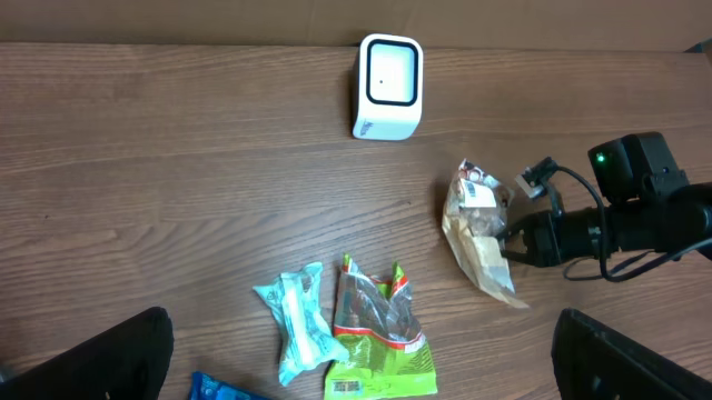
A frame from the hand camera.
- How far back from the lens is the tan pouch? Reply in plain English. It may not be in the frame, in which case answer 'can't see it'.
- 0.485 m or so.
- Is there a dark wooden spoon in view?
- No
